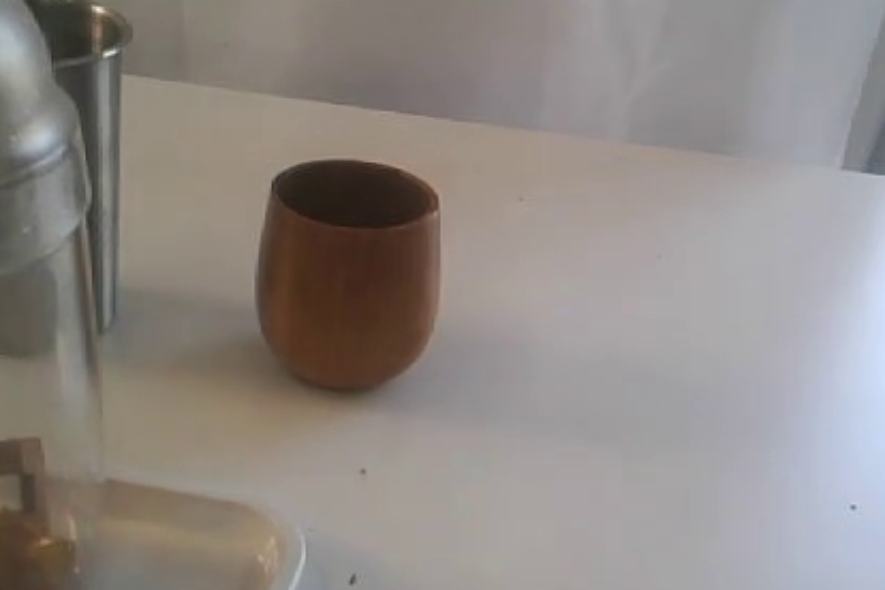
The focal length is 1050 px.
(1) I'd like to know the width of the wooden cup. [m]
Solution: Close to 0.072 metres.
